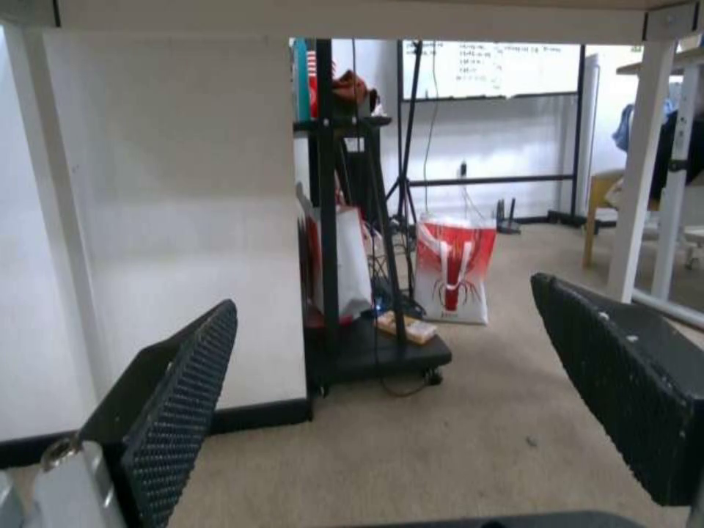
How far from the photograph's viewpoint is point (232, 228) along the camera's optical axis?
78.3 cm

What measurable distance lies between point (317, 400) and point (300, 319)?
22.0 centimetres

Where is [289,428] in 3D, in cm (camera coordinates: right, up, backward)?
(-15.8, -29.5, -87.7)

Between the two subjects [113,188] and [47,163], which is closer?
[47,163]

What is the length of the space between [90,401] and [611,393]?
891 millimetres

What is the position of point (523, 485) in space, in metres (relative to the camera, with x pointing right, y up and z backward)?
(0.341, -0.325, -0.706)

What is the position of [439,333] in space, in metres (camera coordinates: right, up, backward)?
(0.322, -0.179, -1.325)

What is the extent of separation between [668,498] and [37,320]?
39.68 inches

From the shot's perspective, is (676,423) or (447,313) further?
(447,313)

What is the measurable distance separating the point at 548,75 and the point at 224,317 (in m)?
3.23

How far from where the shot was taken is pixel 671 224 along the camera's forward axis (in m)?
1.35

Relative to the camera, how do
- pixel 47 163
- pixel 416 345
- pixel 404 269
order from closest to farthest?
pixel 47 163, pixel 416 345, pixel 404 269

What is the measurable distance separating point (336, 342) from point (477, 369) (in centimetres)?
44.2

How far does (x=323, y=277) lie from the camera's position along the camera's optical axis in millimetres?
972

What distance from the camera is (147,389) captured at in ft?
0.25

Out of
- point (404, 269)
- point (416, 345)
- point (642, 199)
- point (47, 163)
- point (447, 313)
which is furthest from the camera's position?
point (404, 269)

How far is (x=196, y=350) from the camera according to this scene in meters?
0.09

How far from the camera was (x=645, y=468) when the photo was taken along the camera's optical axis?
0.07 meters

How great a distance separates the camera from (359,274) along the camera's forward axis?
1.10 meters

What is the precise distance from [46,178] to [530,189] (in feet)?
10.96

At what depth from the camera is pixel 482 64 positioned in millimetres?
2594

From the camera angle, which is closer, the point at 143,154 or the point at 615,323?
the point at 615,323

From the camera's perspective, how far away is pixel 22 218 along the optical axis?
0.71 metres
